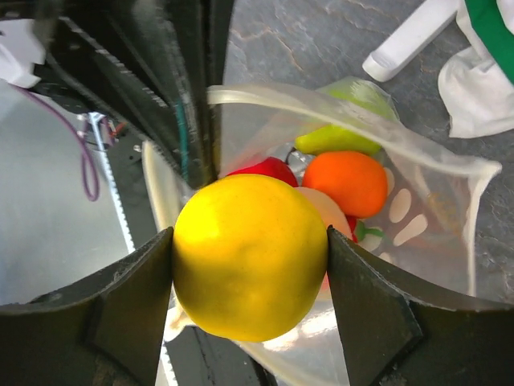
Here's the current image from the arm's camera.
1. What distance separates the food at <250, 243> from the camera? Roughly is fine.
120 mm
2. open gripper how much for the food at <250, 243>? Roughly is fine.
65 mm
